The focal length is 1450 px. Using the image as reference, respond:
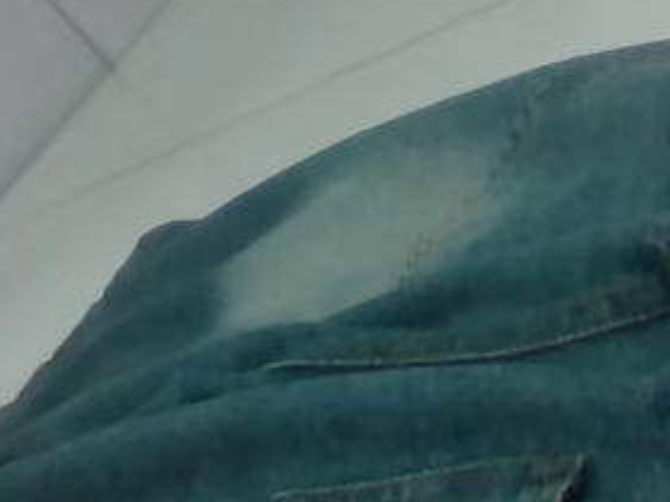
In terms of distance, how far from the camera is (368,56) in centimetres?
72.5

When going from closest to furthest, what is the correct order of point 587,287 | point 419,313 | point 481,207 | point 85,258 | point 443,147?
point 587,287 → point 419,313 → point 481,207 → point 443,147 → point 85,258

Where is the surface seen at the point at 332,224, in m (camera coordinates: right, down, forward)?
(-0.001, -0.010, 0.527)

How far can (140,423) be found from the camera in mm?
459

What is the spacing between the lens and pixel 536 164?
16.48 inches

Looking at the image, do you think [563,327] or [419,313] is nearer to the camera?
[563,327]

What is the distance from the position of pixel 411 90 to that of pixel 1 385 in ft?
0.830

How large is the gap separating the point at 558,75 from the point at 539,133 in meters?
0.025

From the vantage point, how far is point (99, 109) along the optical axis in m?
1.081

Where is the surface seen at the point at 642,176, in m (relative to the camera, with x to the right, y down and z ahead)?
(0.075, -0.018, 0.355)

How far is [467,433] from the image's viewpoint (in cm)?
31.6

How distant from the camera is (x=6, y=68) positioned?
1.094 m

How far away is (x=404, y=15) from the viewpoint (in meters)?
0.734

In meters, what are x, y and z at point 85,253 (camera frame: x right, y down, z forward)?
(-0.137, 0.001, 0.799)

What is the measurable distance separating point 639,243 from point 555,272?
2.5 centimetres

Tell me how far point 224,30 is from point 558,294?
0.731 meters

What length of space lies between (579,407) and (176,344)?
0.297 metres

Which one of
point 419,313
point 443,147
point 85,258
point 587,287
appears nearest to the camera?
point 587,287

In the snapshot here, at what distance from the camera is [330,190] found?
0.549 metres

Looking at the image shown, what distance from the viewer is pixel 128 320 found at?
615mm

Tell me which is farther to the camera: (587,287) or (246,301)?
(246,301)

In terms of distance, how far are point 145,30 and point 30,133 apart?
143 mm
